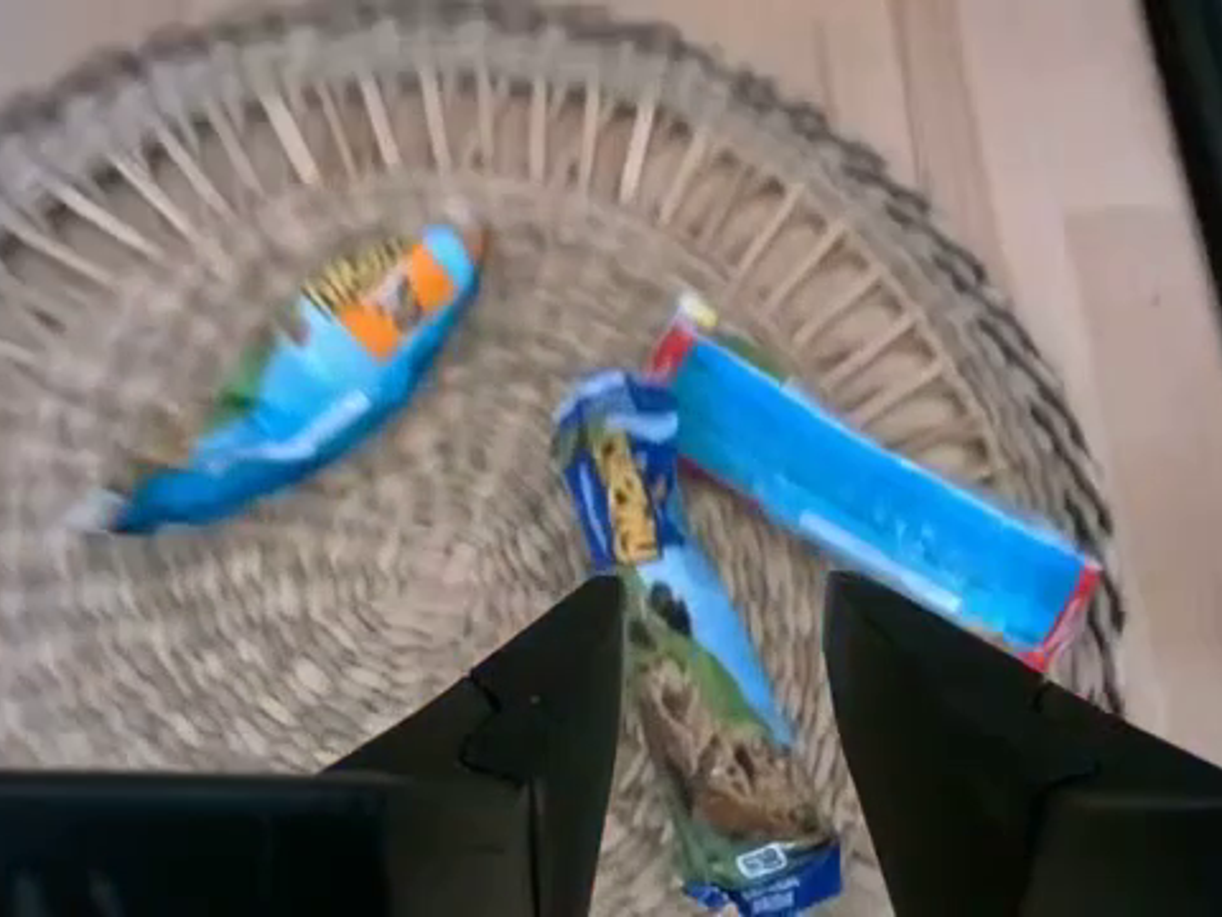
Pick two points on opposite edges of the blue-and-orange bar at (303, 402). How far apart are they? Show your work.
Real span: about 10.0 cm
Endpoints: (197, 523), (455, 231)
Span in pixels = sqrt((455 - 197)^2 + (523 - 231)^2) = 390 px
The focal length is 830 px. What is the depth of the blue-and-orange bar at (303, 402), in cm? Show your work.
Depth = focal length * real span / span in pixels = 830 * 10.0 / 390 = 21.3 cm
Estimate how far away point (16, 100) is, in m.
0.253
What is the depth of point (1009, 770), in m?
0.060
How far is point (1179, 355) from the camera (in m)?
0.256
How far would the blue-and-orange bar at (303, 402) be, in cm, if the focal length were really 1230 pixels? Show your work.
Depth = focal length * real span / span in pixels = 1230 * 10.0 / 390 = 31.5 cm
